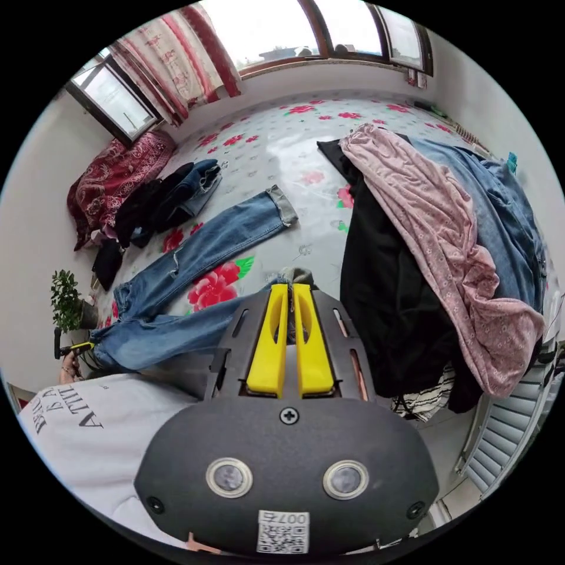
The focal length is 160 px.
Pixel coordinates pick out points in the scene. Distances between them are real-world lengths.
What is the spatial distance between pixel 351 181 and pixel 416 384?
551mm

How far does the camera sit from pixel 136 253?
67.6 centimetres

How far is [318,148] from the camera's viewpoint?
52.0cm

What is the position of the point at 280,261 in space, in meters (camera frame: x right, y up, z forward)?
(-0.006, 0.068, 0.415)

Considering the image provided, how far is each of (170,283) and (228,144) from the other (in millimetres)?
899

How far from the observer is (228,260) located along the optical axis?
0.463 metres

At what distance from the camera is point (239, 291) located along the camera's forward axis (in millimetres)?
422

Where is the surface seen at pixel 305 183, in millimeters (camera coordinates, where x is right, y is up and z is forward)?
(73, 344, 475)

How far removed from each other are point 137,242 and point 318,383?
0.979m

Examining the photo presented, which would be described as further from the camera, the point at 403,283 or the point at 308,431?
the point at 403,283

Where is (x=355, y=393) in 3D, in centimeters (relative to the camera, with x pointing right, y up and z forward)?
(2.8, -4.1, 5.3)

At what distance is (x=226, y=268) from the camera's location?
45.6 centimetres

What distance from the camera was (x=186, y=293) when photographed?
1.564 feet

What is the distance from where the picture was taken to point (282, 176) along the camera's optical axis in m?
0.512

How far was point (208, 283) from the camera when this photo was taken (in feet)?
1.515

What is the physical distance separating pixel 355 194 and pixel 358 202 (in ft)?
0.221

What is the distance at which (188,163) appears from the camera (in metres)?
0.496

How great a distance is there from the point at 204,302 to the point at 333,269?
1.195 ft

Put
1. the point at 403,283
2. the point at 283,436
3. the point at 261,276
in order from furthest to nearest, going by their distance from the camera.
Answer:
the point at 261,276
the point at 403,283
the point at 283,436

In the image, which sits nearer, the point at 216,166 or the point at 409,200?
the point at 409,200

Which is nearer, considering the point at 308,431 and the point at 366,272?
the point at 308,431

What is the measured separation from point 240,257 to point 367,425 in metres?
0.460

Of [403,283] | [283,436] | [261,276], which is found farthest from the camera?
[261,276]
